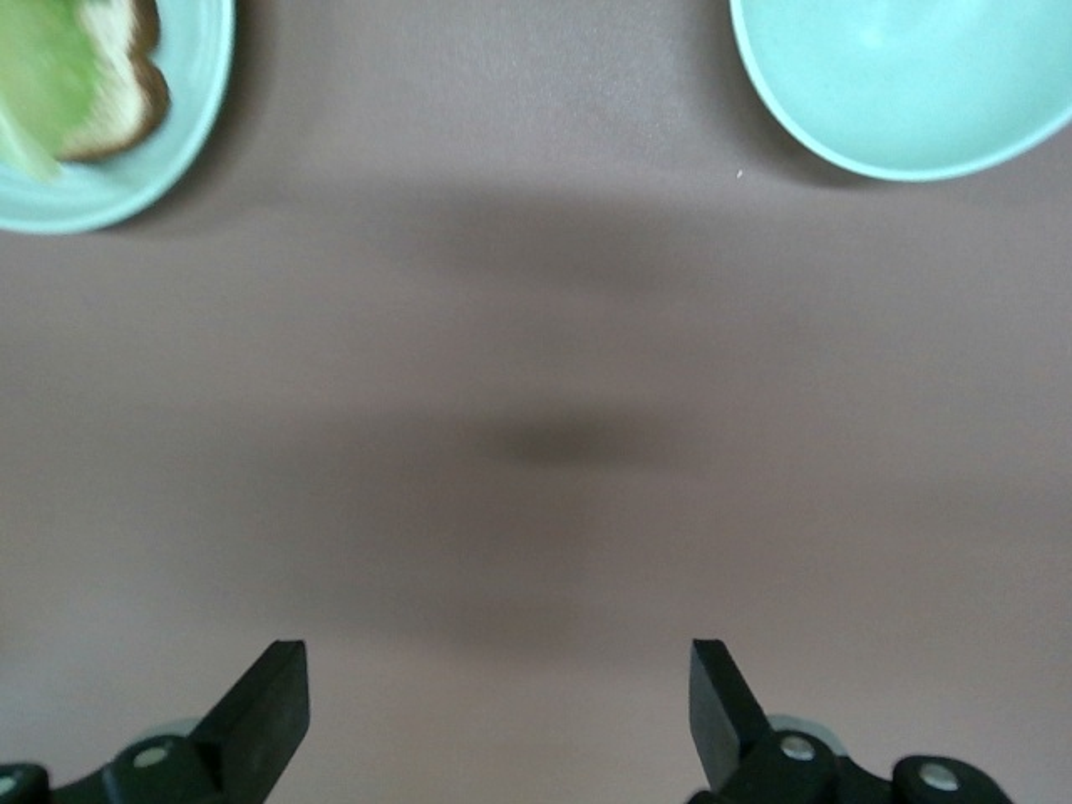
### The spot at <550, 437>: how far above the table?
Roughly 0.0 centimeters

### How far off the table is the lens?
Roughly 29.4 centimeters

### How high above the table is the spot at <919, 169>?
Roughly 4.5 centimeters

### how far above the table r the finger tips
Roughly 16.8 centimeters

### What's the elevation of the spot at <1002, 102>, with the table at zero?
Roughly 3.0 centimeters

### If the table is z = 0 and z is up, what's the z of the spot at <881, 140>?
Roughly 2.3 centimeters

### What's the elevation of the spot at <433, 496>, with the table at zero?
Roughly 0.0 centimeters

